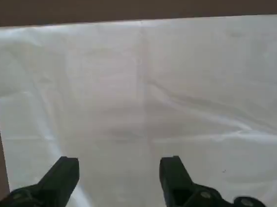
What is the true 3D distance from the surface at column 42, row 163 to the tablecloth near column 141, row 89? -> Around 39.8 cm.
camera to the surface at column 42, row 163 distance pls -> Around 60.6 cm.
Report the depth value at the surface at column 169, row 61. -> Around 57.6 cm.
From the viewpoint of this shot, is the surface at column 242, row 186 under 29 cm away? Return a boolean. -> False
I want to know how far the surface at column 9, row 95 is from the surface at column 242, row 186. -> Around 80.9 cm.
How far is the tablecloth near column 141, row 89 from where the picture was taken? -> Around 58.4 cm.
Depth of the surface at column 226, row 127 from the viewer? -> Around 61.2 cm.
